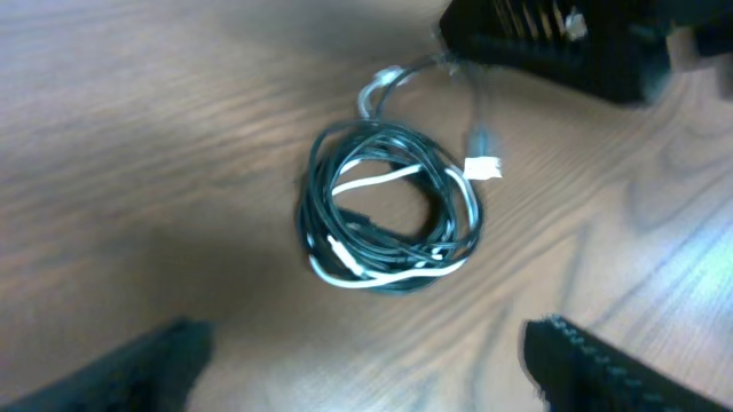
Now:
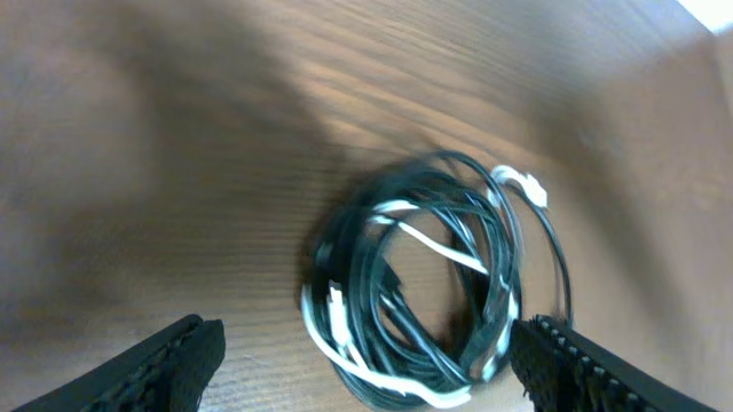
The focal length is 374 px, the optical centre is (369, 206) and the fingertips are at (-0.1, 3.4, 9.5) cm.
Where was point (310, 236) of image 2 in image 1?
[295, 231]
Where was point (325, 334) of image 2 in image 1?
[348, 276]
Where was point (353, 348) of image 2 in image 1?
[369, 272]
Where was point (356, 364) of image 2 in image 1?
[376, 278]
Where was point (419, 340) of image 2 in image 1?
[402, 249]
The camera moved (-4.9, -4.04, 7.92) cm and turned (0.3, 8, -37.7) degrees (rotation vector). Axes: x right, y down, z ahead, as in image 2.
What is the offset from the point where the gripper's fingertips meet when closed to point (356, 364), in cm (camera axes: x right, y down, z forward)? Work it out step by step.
Same point in image 1: (376, 278)
Lens distortion: small
With the camera's turn undone = (376, 278) rotated by (-0.3, -8, 37.7) degrees = (280, 253)
Disparity in y = 253 - 364 = -111 px
Pixels from centre = 253 - 206 = 47 px
Depth = (focal length × move down - pixels from centre × move ahead) / disparity = (374 × (-4.04) - 47 × 7.92) / (-111) = (-1510.96 - 372.24) / (-111) = -1883.2 / (-111) = 17.0 cm
Right of the camera = (x - centre x) × depth / focal length = (356 - 369) × 17.0 / 374 = -0.6 cm
Down from the camera = (y - centre y) × depth / focal length = (364 - 206) × 17.0 / 374 = 7.2 cm
From the fingertips = (right, down, depth) - fingertips = (-0.6, 7.2, 17.0) - (-0.1, 3.4, 9.5) = (-0.5, 3.8, 7.5) cm
Would closing now pinch that exact spot? no
